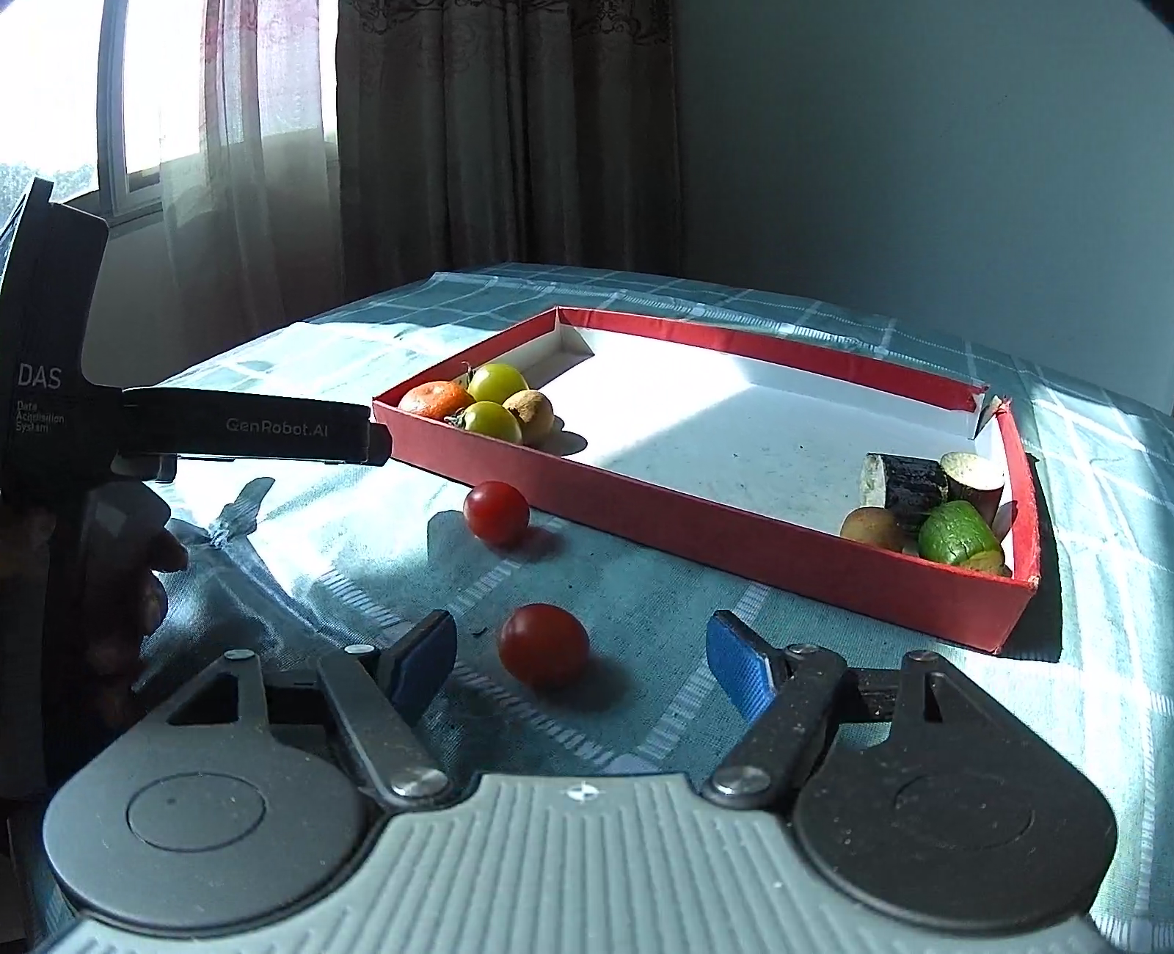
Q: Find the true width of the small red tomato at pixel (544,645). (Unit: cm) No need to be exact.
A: Something like 3 centimetres.
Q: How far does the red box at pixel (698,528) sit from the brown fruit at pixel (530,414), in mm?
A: About 117 millimetres, straight-line.
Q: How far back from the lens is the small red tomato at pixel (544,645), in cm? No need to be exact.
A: Its depth is about 16 centimetres.
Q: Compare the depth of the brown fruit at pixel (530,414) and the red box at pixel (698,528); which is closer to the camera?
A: The red box sits closer.
